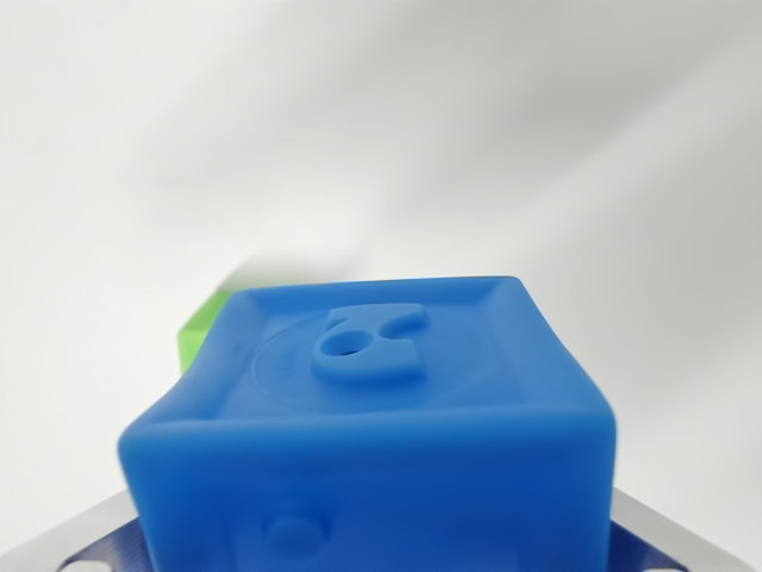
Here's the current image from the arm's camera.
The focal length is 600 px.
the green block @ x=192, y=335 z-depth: 245 millimetres
